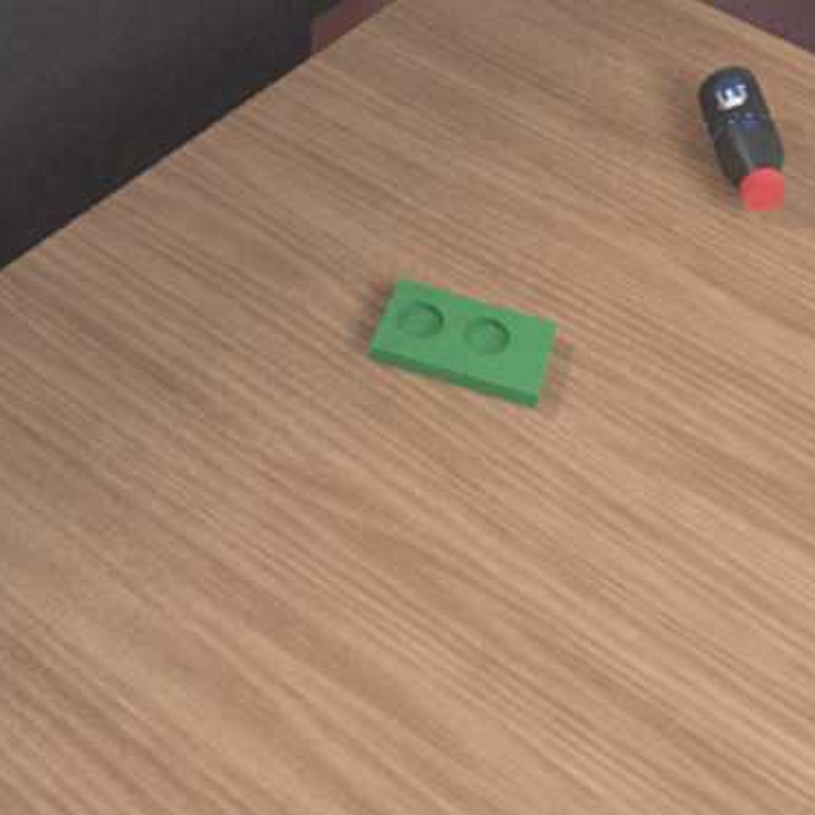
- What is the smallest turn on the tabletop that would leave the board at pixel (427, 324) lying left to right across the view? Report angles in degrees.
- Approximately 16 degrees
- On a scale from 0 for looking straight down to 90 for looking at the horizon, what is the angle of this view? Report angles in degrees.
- Approximately 35 degrees
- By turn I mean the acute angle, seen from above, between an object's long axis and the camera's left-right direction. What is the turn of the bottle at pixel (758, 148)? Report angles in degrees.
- Approximately 89 degrees
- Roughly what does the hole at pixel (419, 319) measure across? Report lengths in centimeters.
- Approximately 3 centimeters
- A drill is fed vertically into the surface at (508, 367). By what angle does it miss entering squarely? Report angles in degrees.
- Approximately 0 degrees
